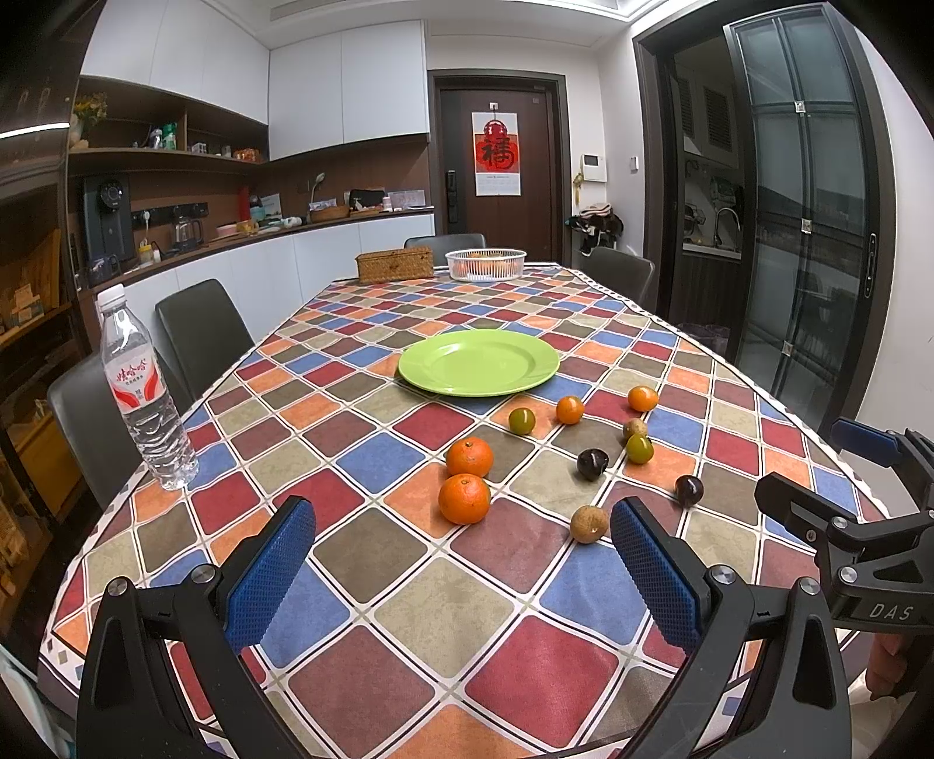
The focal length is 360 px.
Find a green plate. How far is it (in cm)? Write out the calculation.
Pixel: (465, 362)
Edge pixels: (398, 363), (558, 363)
Apparent size = 558 - 398 = 160 px
Actual size ≈ 21.7 cm
Depth = focal length · actual size / apparent size = 360 · 21.7 / 160 = 48.8 cm
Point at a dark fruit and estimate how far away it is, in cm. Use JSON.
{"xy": [591, 462], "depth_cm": 29.0}
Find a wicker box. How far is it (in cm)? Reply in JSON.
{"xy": [407, 262], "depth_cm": 111.0}
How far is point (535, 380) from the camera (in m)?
0.422
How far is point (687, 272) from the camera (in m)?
1.897
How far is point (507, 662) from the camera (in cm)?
16.4
